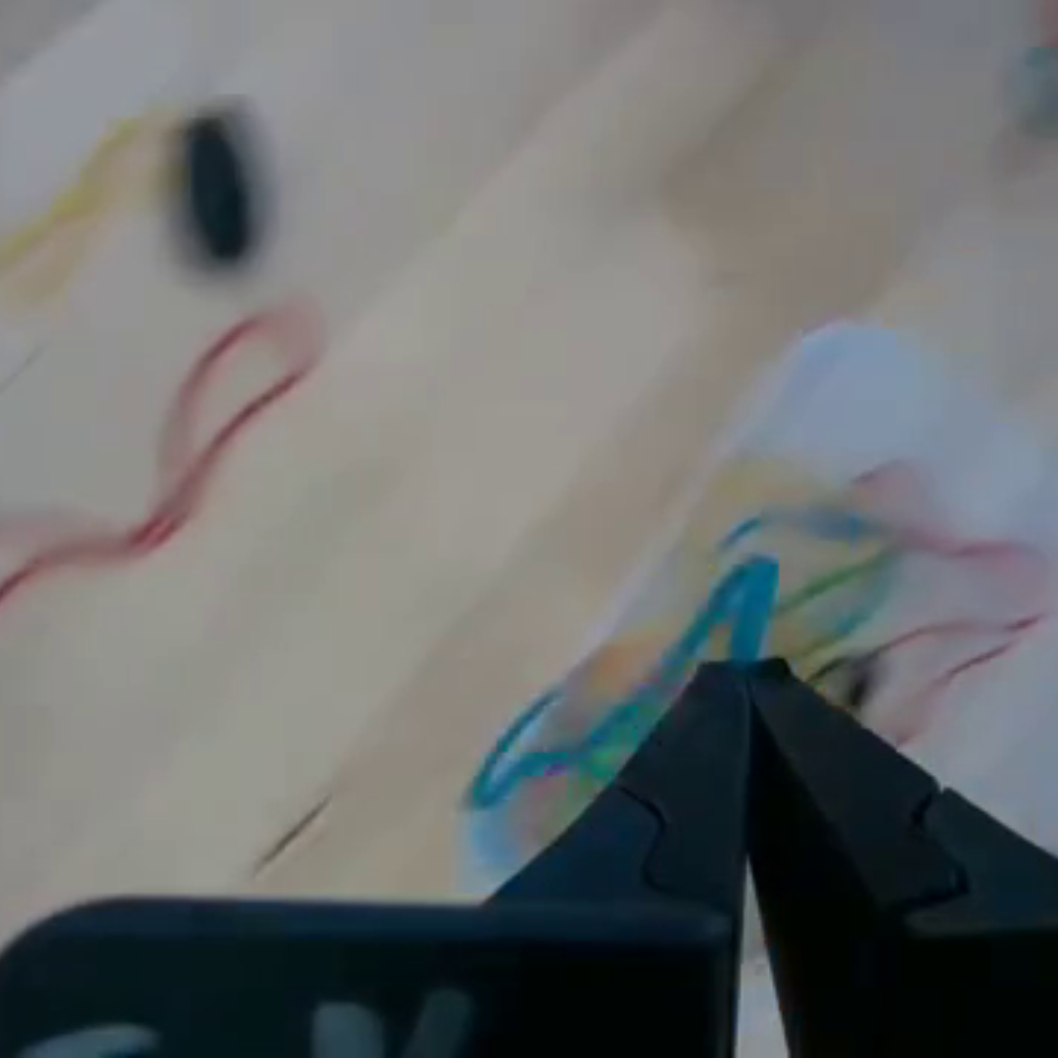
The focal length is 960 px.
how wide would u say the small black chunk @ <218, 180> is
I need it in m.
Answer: About 0.023 m.
